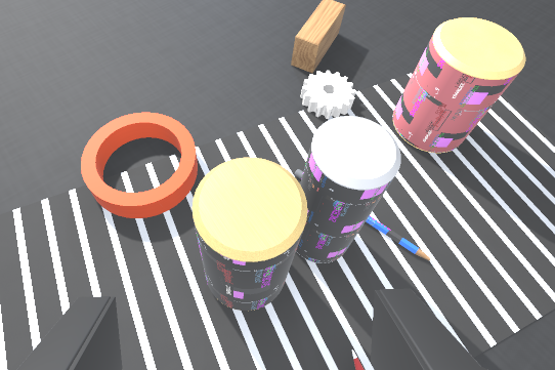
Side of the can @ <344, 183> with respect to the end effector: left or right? Right
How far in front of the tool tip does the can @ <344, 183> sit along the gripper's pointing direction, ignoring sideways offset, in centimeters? 11.4 centimeters
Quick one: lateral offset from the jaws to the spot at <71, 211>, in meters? Left 0.152 meters
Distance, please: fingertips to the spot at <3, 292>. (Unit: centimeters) 28.2 centimeters
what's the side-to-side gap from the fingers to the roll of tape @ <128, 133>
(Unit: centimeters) Left 11.1 centimeters
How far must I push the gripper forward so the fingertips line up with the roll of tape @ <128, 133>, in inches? 11.2 inches
